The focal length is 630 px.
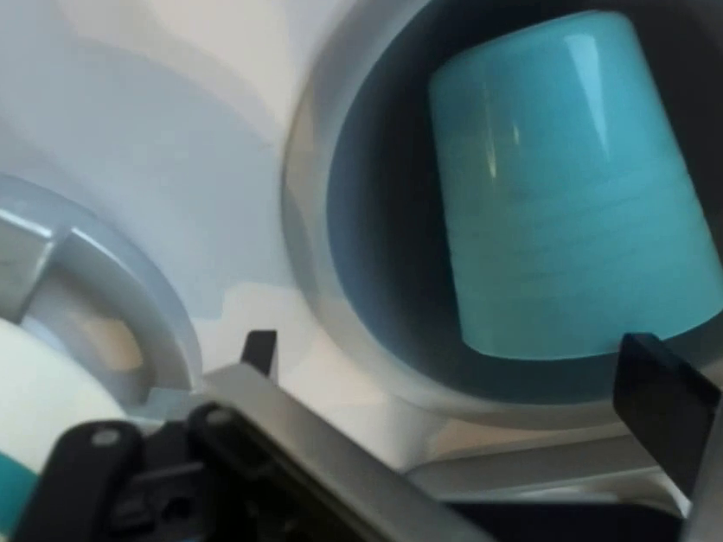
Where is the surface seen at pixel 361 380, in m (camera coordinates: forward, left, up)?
(0.198, 0.000, -0.034)

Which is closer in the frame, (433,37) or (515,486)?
(433,37)

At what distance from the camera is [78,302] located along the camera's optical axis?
170 millimetres

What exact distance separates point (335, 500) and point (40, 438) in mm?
79

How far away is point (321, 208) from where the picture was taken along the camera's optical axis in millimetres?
163

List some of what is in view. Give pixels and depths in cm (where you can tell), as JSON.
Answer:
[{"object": "teal cup", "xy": [573, 193]}, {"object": "round grey sink", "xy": [308, 183], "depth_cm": 15.9}]

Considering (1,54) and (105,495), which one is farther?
(1,54)

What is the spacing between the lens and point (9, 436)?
123 millimetres

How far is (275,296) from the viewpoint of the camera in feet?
0.59

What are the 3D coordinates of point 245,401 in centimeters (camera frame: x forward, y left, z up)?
(11.5, 2.1, -2.4)

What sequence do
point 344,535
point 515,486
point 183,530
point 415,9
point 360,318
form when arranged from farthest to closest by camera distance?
point 515,486
point 360,318
point 415,9
point 183,530
point 344,535

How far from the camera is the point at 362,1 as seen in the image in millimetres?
138

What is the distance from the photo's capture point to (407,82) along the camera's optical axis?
15.2 centimetres

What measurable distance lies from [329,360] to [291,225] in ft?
0.16

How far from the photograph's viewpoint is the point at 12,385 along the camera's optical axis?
0.13m

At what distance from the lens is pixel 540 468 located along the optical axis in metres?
0.21

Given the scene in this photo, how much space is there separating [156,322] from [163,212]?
31mm

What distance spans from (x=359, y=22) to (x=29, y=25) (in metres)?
0.07
